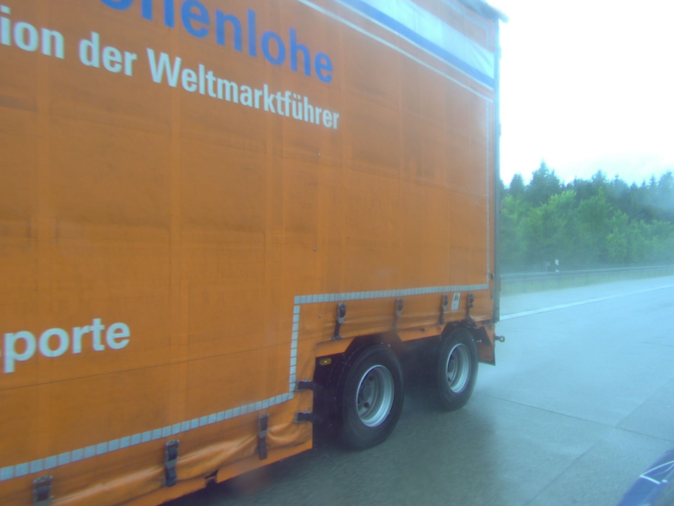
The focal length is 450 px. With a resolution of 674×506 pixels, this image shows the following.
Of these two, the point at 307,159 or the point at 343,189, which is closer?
the point at 307,159

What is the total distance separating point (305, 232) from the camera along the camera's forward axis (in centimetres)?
292

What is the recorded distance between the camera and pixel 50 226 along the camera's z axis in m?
1.89

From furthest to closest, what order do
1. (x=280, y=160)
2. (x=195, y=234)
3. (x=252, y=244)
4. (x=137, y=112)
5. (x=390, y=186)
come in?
(x=390, y=186)
(x=280, y=160)
(x=252, y=244)
(x=195, y=234)
(x=137, y=112)

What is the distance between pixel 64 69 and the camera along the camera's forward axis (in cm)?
190

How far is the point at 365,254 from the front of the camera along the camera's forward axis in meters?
3.30

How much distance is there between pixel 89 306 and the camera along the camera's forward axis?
197 cm

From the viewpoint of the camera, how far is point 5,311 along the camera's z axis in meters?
1.74

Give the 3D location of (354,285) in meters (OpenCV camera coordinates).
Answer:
(0.12, 0.22, 3.20)

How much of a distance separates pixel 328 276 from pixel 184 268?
105 centimetres

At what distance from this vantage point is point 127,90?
210cm

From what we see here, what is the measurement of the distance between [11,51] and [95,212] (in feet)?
2.39

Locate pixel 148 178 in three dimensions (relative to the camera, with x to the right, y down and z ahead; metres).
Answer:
(-0.95, -0.36, 2.20)

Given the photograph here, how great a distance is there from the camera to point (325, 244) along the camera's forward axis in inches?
120

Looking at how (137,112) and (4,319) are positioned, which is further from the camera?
(137,112)

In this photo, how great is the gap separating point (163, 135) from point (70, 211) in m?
0.59

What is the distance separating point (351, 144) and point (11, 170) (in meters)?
2.08

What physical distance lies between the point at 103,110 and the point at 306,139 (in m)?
1.25

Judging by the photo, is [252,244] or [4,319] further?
[252,244]

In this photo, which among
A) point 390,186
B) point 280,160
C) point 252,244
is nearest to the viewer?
point 252,244

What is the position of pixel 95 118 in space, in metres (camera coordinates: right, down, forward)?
(-1.13, -0.61, 2.01)

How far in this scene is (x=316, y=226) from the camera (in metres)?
2.99

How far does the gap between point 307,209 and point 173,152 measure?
0.95m
